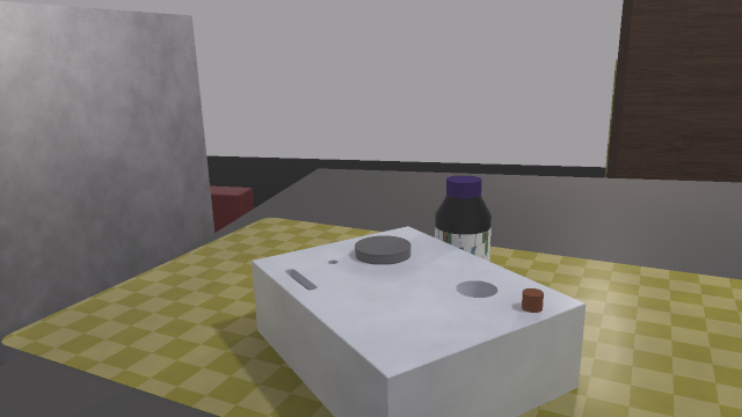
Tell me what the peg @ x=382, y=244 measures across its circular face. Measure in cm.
4
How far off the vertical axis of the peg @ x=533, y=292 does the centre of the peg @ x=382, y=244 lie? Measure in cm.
13
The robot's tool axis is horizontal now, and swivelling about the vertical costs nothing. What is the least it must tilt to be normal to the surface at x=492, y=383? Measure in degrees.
0
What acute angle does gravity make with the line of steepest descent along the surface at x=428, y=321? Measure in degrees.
90
